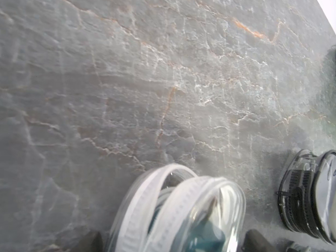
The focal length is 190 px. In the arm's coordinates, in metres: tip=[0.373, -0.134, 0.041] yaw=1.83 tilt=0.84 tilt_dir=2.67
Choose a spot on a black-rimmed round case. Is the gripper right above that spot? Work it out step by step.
Black-rimmed round case: pixel (312, 191)
Where the gripper would land: (144, 228)
Error right in the picture ≈ 0.166 m
Error up in the picture ≈ 0.010 m
Picture right, in the arm's axes = (cos(yaw), sin(yaw)) = (cos(1.83), sin(1.83)) = (-0.256, 0.967)
Picture up, in the arm's axes = (-sin(yaw), cos(yaw)) = (-0.967, -0.256)
Move = error right * picture right + error up * picture up = 0.166 * (-0.256, 0.967) + 0.010 * (-0.967, -0.256) = (-0.052, 0.158) m
Target = tip + move = (0.373, -0.134) + (-0.052, 0.158) = (0.321, 0.024) m
Distance to move = sqrt((-0.052)^2 + 0.158^2) = 0.166 m
Lined up (within 0.02 m)? 0.166 >= 0.02, so no
